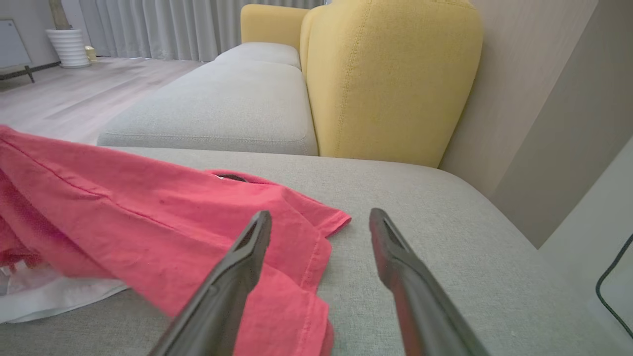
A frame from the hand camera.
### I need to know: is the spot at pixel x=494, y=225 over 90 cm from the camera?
Nope

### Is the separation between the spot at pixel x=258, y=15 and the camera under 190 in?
Yep

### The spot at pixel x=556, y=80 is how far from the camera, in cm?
Around 37.4 cm.

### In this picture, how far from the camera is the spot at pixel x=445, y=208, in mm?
Maybe 375 mm.

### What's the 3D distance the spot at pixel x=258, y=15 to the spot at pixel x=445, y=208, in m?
roughly 2.780 m

